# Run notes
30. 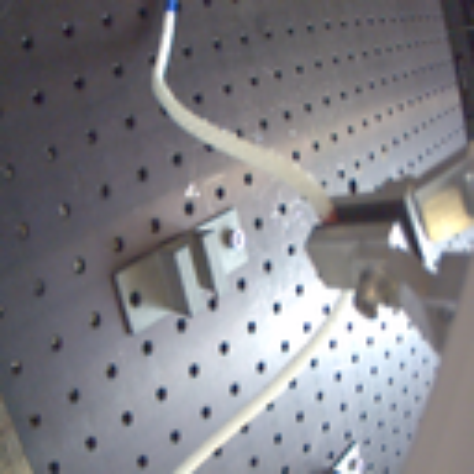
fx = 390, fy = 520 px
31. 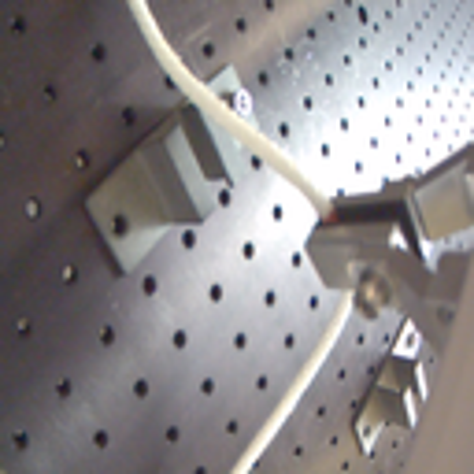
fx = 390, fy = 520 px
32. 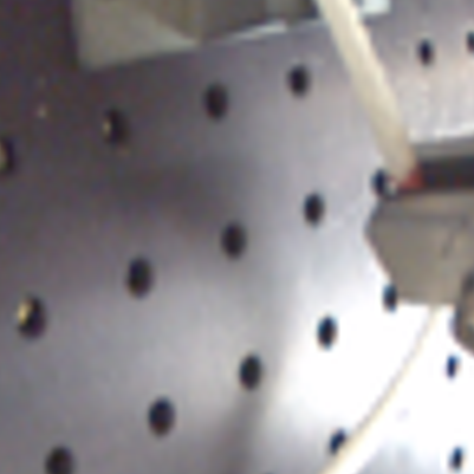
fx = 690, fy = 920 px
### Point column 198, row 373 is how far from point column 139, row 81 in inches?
About 2.0 in.

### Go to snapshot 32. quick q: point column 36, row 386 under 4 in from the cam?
Nope.

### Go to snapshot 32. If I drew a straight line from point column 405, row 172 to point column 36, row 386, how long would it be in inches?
About 3.5 in.

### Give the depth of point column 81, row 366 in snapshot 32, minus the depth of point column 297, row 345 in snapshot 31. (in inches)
-3.3 in.

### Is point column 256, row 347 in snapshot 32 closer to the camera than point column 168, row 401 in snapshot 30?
Yep.

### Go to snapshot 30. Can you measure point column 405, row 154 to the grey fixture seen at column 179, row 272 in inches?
About 12.0 in.

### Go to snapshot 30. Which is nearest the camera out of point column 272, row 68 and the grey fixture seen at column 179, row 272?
The grey fixture seen at column 179, row 272.

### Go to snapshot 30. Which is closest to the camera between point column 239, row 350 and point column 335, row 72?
Point column 239, row 350.

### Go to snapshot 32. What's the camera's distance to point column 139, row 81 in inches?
About 5.7 in.

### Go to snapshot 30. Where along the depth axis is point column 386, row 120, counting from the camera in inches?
About 15.1 in.

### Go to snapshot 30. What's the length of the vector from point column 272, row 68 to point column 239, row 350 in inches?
About 6.3 in.

